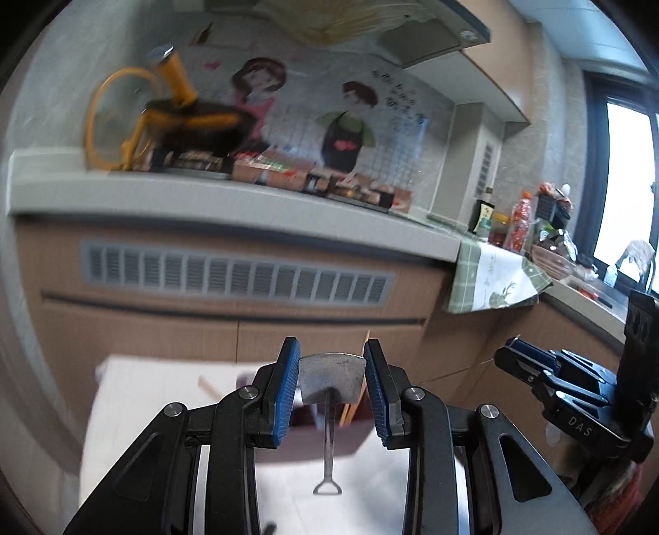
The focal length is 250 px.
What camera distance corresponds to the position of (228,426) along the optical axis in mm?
58

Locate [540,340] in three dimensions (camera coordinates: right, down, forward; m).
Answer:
(0.687, 0.205, 0.602)

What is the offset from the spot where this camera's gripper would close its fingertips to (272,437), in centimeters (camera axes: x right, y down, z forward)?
(-1.7, 1.2, -6.9)

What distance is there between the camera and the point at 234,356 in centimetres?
44.5

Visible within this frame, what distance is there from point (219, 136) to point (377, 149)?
705 millimetres

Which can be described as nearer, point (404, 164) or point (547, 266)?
point (547, 266)

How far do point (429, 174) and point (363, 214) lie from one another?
90.1 cm

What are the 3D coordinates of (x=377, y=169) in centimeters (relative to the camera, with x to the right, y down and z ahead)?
(19.6, -45.9, 98.7)

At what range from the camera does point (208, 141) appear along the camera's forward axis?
17.50 inches

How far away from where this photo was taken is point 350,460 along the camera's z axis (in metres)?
0.315

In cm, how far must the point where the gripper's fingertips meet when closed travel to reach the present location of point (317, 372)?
1.9

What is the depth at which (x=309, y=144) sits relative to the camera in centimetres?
85.2

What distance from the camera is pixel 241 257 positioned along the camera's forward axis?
1.235 ft

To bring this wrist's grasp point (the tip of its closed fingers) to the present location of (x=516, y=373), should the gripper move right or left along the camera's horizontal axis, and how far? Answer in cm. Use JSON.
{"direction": "right", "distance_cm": 14.5}

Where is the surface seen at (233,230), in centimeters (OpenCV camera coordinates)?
(-14.6, -7.2, 35.6)

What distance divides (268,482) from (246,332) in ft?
0.869

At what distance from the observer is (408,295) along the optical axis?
0.542m

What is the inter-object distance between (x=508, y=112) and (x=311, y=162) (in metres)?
0.989

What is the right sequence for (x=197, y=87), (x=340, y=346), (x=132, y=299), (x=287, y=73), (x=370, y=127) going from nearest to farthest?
1. (x=132, y=299)
2. (x=340, y=346)
3. (x=197, y=87)
4. (x=287, y=73)
5. (x=370, y=127)

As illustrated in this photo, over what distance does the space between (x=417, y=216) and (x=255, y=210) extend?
994 millimetres

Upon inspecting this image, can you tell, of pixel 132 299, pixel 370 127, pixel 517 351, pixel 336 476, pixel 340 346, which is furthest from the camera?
pixel 370 127

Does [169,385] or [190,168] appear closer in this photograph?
[169,385]

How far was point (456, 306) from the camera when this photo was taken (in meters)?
0.537

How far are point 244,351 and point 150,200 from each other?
31.5 centimetres

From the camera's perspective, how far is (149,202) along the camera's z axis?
267 millimetres

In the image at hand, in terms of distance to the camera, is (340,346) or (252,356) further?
(340,346)

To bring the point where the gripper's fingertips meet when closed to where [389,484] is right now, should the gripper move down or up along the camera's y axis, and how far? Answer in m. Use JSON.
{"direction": "down", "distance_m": 0.274}
